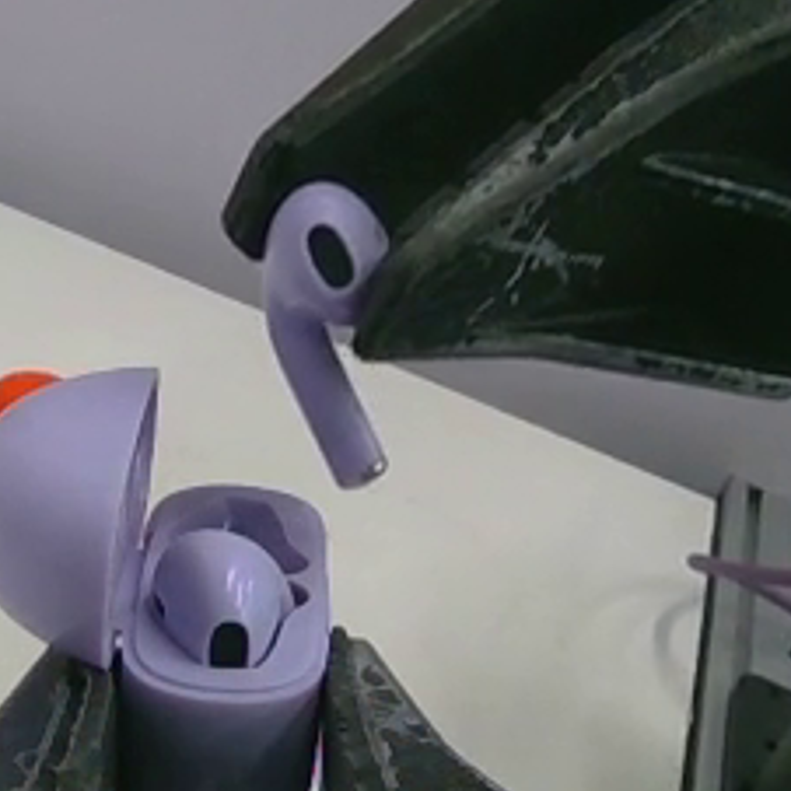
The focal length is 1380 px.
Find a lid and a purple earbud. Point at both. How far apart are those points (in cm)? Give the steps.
Lid: at (61, 467), depth ≈ 13.0 cm
Purple earbud: at (327, 239), depth ≈ 14.1 cm
Gap in the image plane ≈ 3.5 cm
Depth gap = 14.1 − 13.0 = 1.1 cm
Straight-line distance = √(gap in the image plane² + depth gap²) = √(3.5² + 1.1²) = 3.7 cm
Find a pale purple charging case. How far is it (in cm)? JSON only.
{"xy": [215, 740], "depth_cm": 12.9}
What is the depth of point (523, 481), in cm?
69.2
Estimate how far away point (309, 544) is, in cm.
14.4
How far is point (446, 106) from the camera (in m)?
0.148
